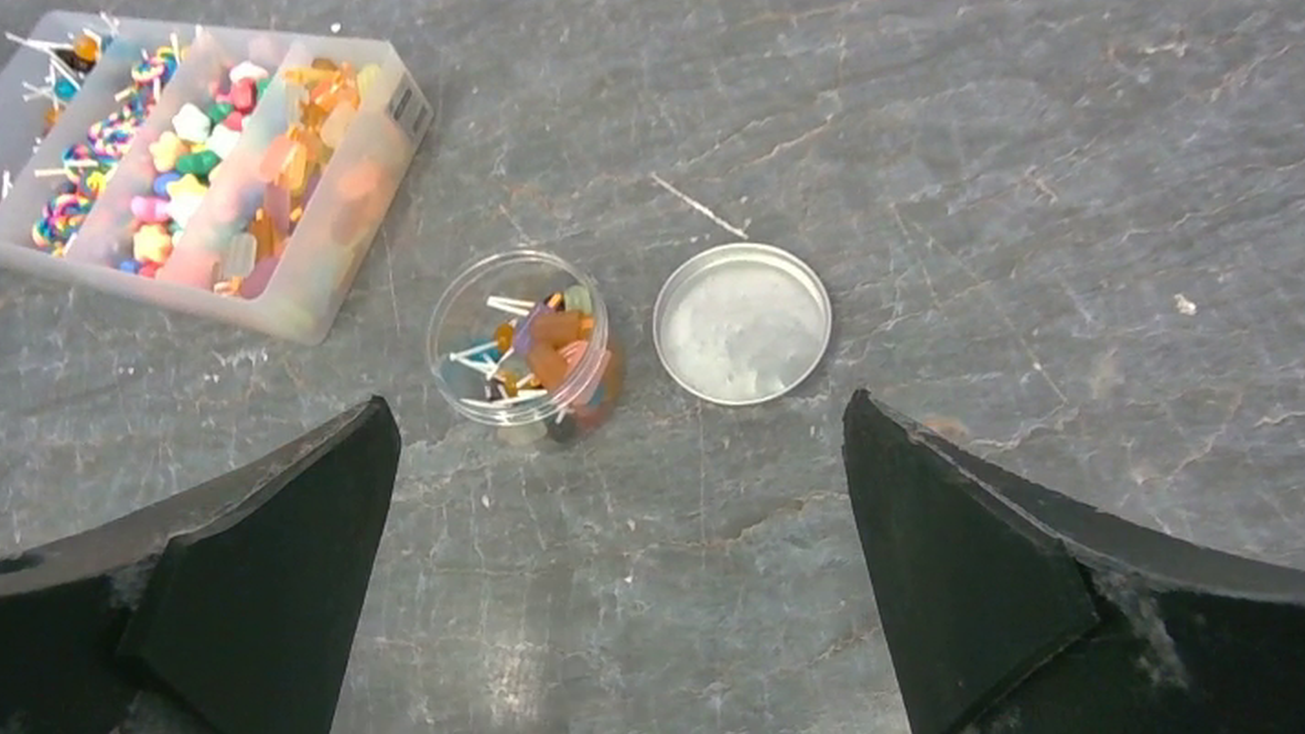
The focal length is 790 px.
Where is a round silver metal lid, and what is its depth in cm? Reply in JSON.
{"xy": [740, 319], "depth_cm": 39.1}
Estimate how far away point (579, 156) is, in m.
0.456
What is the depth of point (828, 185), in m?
0.413
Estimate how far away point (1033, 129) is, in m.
0.402
